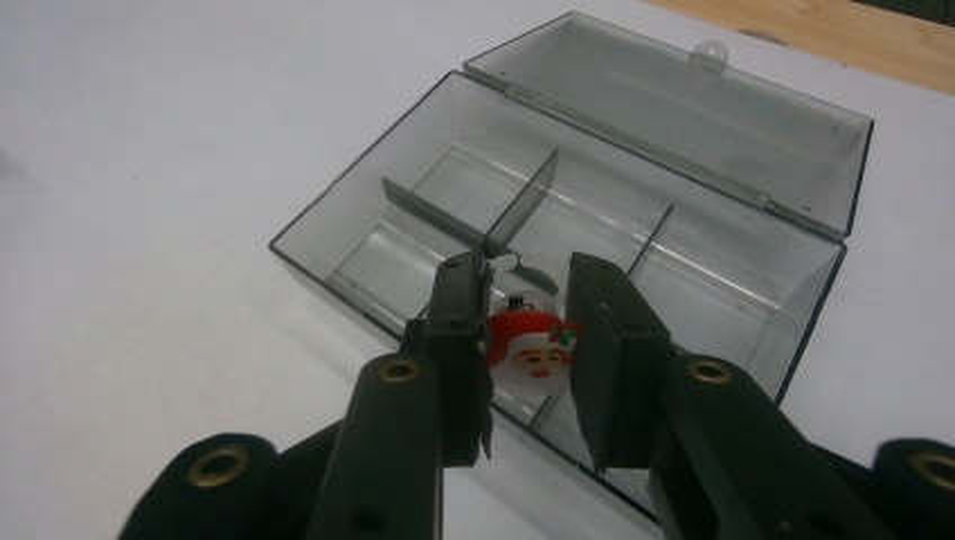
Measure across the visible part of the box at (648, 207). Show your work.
Physical size ≈ 19.4 cm
Opposite edges: (370, 149), (846, 250)
Apparent size = √((846 - 370)² + (250 - 149)²) = 487 px
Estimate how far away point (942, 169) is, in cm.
24.6
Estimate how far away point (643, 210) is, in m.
0.23
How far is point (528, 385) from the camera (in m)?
0.10
